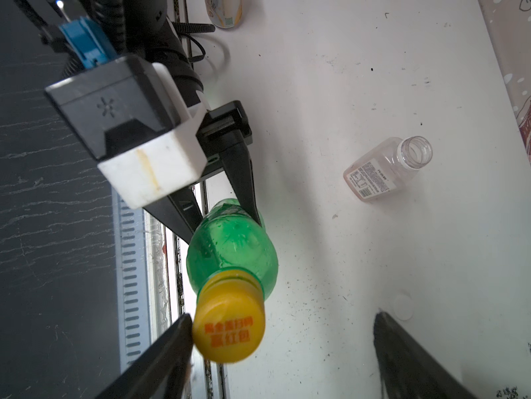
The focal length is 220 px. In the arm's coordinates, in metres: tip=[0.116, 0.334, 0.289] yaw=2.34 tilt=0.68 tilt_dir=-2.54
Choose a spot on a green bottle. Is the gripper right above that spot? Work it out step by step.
Green bottle: pixel (230, 323)
Going straight down, the gripper lands at: (263, 266)
Gap right in the image ≈ -0.023 m
Gap up in the image ≈ 0.002 m
Image right, in the arm's axes = (cos(yaw), sin(yaw)) = (cos(2.34), sin(2.34)) = (-0.696, 0.718)
Image up, in the arm's axes = (-sin(yaw), cos(yaw)) = (-0.718, -0.696)
Move = gap right · image right + gap up · image up = -0.023 · (-0.696, 0.718) + 0.002 · (-0.718, -0.696) = (0.015, -0.018) m
Target = tip + move = (0.116, 0.334) + (0.015, -0.018) = (0.131, 0.316) m
Length of the move = √(0.015² + (-0.018)²) = 0.023 m
Lined up (within 0.02 m)? 0.023 ≥ 0.02, so no
